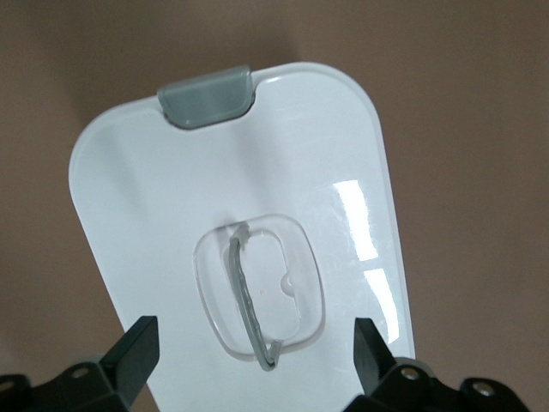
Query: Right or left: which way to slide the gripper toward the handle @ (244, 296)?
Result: The answer is left.
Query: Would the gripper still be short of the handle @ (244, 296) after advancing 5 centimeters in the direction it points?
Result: Yes
